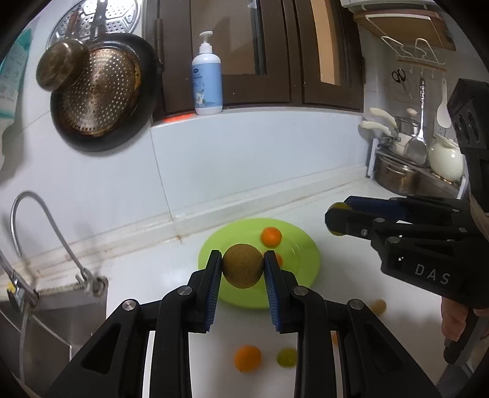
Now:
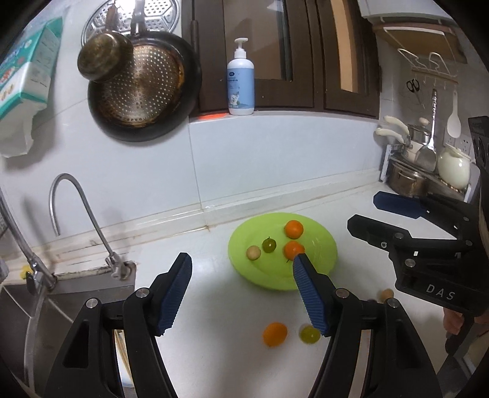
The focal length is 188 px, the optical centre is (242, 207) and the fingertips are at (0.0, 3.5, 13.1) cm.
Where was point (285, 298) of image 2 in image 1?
[261, 317]
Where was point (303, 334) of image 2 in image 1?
[280, 359]
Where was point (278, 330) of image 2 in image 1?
[251, 354]
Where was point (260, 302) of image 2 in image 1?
[233, 321]
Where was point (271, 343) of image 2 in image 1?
[244, 369]
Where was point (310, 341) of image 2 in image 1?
[289, 365]
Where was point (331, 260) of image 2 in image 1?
[313, 270]
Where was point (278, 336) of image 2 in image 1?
[252, 361]
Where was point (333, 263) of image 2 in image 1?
[317, 272]
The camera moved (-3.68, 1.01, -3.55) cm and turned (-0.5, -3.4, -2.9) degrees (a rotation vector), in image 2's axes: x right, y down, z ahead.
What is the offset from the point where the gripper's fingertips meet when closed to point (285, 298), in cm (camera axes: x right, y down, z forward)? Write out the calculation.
Match in image 1: (261, 317)
Lens distortion: too large to triangulate
Depth ≈ 27.8 cm
Right of the camera ≈ 7.1 cm
Down from the camera ≈ 15.0 cm
From the fingertips = (right, down, depth) - fingertips = (7.1, 15.0, 27.8) - (0.0, 3.5, 13.1) = (7.1, 11.5, 14.7) cm
Between the fingers? no
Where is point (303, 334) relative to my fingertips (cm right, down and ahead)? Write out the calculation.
Match in image 1: (280, 359)
Lens distortion: too large to triangulate
Depth ≈ 20.5 cm
Right of the camera ≈ 8.4 cm
Down from the camera ≈ 17.4 cm
From the fingertips = (right, down, depth) - fingertips = (8.4, 17.4, 20.5) - (0.0, 3.5, 13.1) = (8.4, 13.9, 7.4) cm
Between the fingers? no
